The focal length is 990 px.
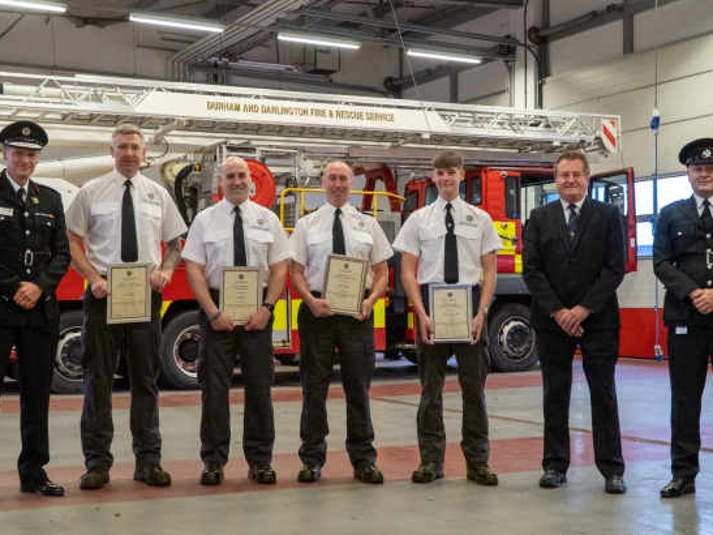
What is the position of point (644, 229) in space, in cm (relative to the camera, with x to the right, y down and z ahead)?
(550, -73, 1892)

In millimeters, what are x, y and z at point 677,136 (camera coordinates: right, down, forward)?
(6028, -2463, 18651)

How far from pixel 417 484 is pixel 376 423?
3.00m

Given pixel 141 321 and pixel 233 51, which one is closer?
pixel 141 321

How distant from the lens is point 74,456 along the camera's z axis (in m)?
7.11

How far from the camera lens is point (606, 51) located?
20478mm

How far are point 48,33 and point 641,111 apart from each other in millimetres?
13852

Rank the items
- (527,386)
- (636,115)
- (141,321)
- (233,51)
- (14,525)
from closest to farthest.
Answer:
(14,525) → (141,321) → (527,386) → (636,115) → (233,51)

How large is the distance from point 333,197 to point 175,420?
3722mm

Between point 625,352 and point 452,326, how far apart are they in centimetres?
1214

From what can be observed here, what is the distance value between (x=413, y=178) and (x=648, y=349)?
5.49 meters

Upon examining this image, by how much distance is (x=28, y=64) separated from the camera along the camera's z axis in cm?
2311

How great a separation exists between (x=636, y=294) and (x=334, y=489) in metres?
13.9

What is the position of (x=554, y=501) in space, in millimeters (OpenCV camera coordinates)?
(1090, 1287, 5444)

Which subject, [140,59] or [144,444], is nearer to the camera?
[144,444]

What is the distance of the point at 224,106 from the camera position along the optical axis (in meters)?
12.5

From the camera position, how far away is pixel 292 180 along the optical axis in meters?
13.0

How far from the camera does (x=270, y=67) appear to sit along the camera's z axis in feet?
82.5

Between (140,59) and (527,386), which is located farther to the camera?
(140,59)

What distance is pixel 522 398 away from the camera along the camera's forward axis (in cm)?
1092

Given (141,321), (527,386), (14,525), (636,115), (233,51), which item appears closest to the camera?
(14,525)

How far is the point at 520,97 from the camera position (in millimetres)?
23109

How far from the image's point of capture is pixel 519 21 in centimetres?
2284
